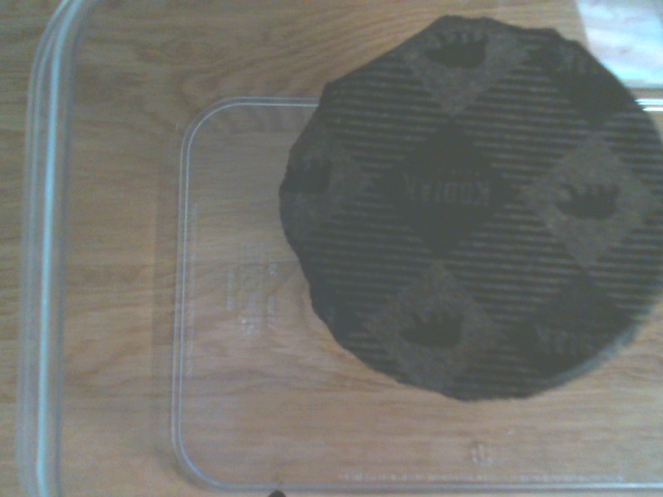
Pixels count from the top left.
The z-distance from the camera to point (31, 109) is 0.245 m.
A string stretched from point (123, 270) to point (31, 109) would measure 0.073 m.
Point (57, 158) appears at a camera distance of 0.244 m.
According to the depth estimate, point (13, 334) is 0.237 m from the camera.
